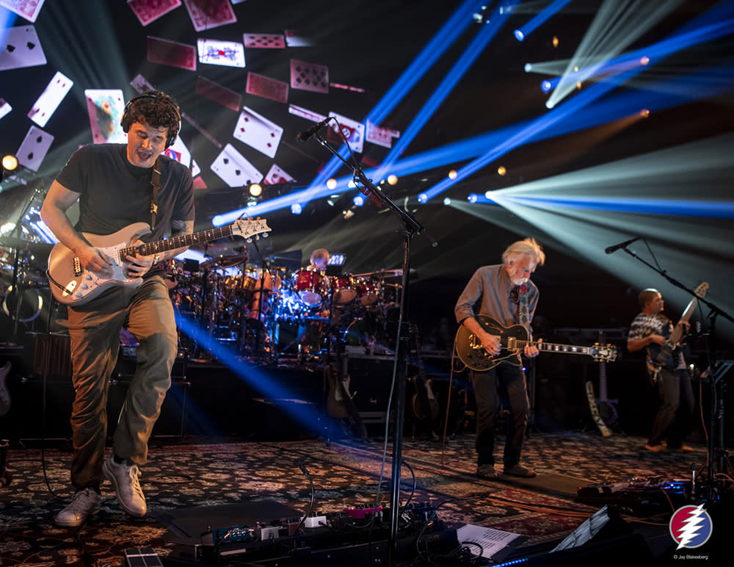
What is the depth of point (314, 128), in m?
2.616
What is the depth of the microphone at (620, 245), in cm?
458.6
